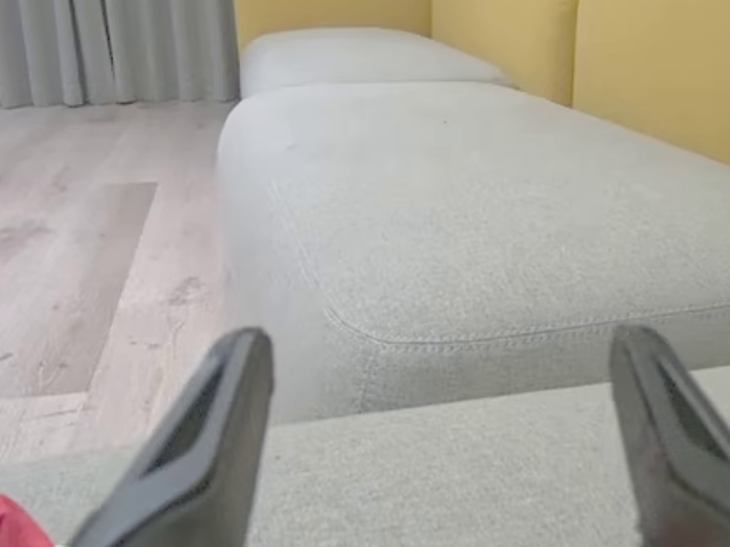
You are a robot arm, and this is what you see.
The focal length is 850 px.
[request] Judging from the image, how far is the point at x=284, y=84 from the point at x=282, y=40?
(1) 2.2 m
(2) 1.3 m
(3) 3.8 m
(4) 0.8 m
[reply] (4) 0.8 m
[request] depth from camera for the point at x=157, y=379
(1) 1.2 m
(2) 2.3 m
(3) 4.1 m
[reply] (1) 1.2 m
[request] I need to know: is the point at x=572, y=341 over 1 m from the camera?
(1) Yes
(2) No
[reply] (2) No
[request] Which is nearer to the camera, would you say: the point at x=284, y=84 or the point at x=548, y=216?
(1) the point at x=548, y=216
(2) the point at x=284, y=84
[reply] (1) the point at x=548, y=216
[request] closer to camera: the point at x=701, y=37 or the point at x=282, y=40?
(1) the point at x=282, y=40
(2) the point at x=701, y=37
[reply] (2) the point at x=701, y=37
[request] the depth at the point at x=120, y=389?
(1) 2.4 m
(2) 4.8 m
(3) 1.2 m
[reply] (3) 1.2 m
[request] If you stretched a string from the point at x=120, y=389 straight to the point at x=572, y=341, how long would it be?
(1) 1.1 m
(2) 0.8 m
[reply] (2) 0.8 m
[request] Straight-line distance, the point at x=548, y=216 to the point at x=701, y=37?
(1) 0.6 m
(2) 1.1 m
[reply] (1) 0.6 m
